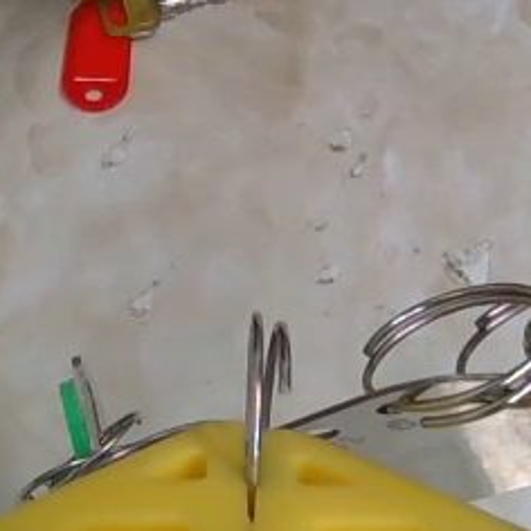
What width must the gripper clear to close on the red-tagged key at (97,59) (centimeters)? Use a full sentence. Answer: The true width of the red-tagged key at (97,59) is 2.2 centimeters.
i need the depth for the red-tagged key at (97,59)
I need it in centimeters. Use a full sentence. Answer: The camera sees the red-tagged key at (97,59) at a depth of 30.1 centimeters.
